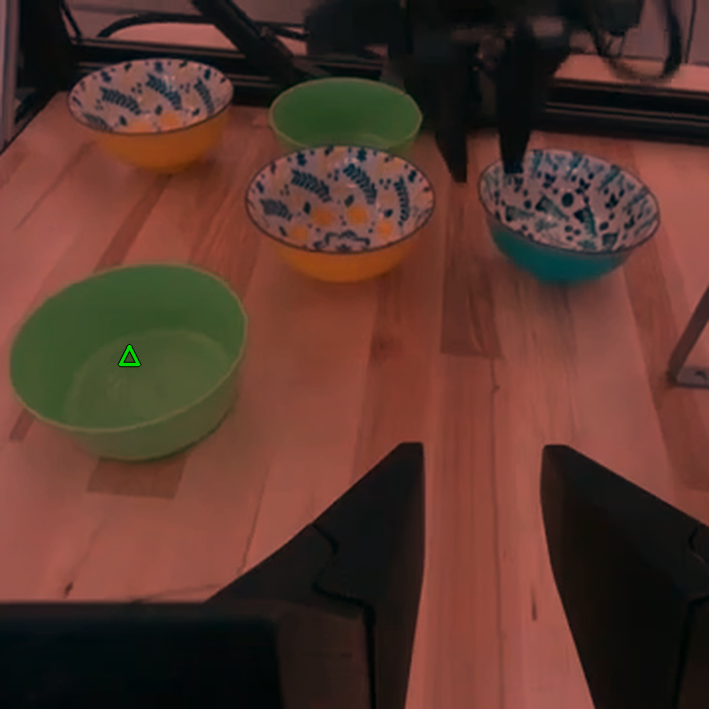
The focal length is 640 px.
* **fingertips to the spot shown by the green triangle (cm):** 32.8
